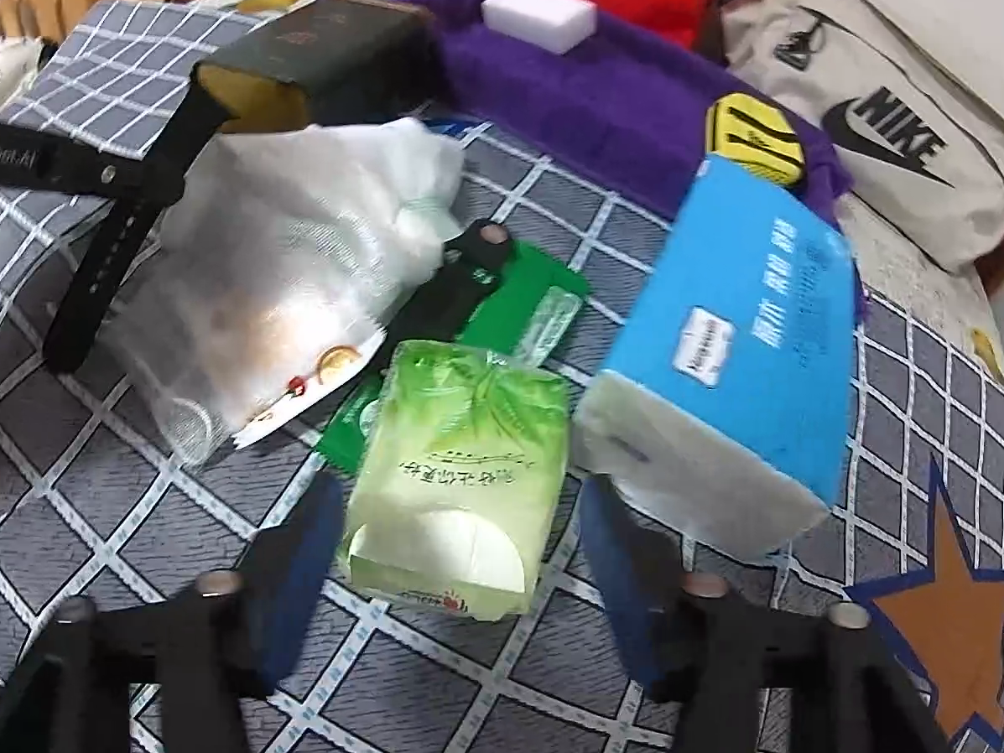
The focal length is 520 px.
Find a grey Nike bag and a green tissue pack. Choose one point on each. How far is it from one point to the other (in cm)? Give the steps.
Grey Nike bag: pixel (802, 48), depth ~ 30.8 cm
Green tissue pack: pixel (452, 506), depth ~ 13.1 cm
Gap across the image ~ 41.4 cm
Depth gap = 30.8 - 13.1 = 17.7 cm
Distance = sqrt(gap across the image**2 + depth gap**2) = sqrt(41.4**2 + 17.7**2) = 45.0 cm
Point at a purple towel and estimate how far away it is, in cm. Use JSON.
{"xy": [639, 150], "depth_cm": 24.7}
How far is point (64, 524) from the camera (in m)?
0.133
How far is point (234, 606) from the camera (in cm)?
6.8
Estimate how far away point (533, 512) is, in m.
0.130
